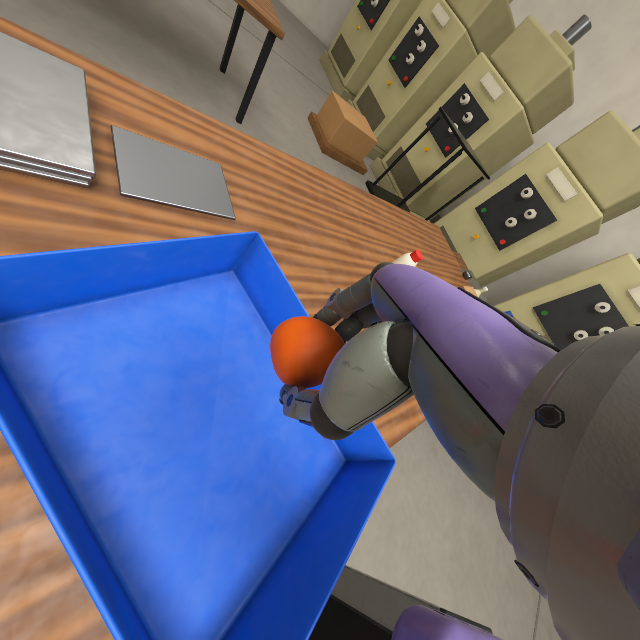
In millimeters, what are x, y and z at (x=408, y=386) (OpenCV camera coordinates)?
(30, 22, 81)

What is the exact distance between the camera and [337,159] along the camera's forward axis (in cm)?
340.4

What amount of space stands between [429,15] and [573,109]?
239.3cm

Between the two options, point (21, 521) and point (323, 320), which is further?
point (21, 521)

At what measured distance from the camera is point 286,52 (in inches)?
154.36

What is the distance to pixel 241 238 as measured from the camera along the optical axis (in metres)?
0.490

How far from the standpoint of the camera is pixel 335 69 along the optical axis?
4.670 m

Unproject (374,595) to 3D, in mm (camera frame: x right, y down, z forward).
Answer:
(141, 713, 632)

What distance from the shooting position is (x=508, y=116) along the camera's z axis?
283.1 cm

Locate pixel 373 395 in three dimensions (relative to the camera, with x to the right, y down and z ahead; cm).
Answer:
(1.8, 2.6, 8.4)

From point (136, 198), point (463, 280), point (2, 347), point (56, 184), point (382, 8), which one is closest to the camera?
point (2, 347)

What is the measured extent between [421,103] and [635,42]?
2.434 m

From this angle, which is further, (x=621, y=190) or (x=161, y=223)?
(x=621, y=190)

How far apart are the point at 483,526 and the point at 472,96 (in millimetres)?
4748

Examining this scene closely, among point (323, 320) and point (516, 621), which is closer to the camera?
point (323, 320)

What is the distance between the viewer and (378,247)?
3.851 feet

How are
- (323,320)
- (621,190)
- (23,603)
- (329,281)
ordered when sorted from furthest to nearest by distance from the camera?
(621,190)
(329,281)
(23,603)
(323,320)

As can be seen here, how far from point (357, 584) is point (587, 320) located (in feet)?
10.625

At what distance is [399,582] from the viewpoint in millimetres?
1477

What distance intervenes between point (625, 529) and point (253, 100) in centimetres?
369.0

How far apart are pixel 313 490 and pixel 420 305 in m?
0.562

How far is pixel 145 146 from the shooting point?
58.7 centimetres

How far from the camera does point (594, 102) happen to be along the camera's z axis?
10.723ft
